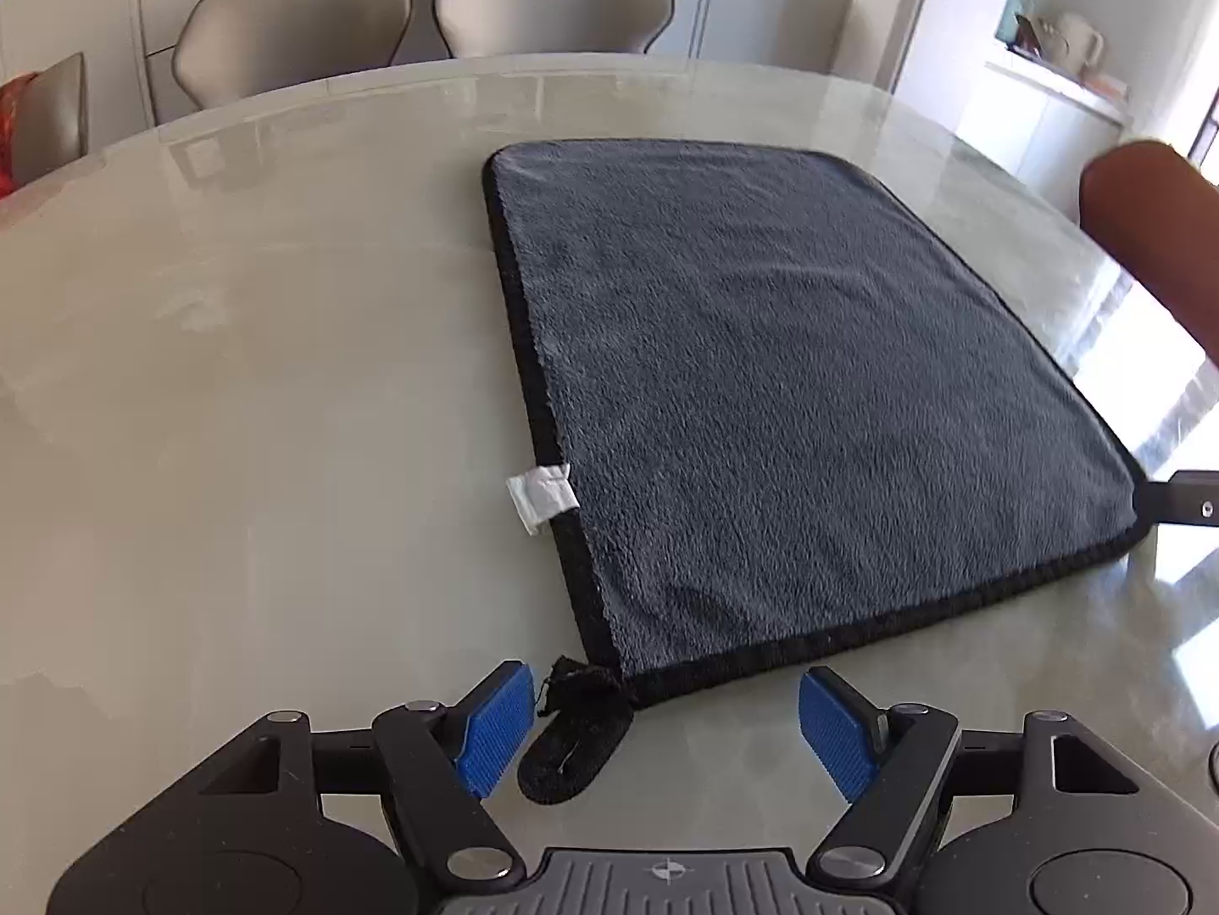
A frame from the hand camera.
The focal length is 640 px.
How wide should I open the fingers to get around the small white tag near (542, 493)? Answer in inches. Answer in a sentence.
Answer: I'd estimate 0.7 inches.
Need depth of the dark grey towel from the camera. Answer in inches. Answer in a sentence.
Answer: It's about 9.2 inches away.
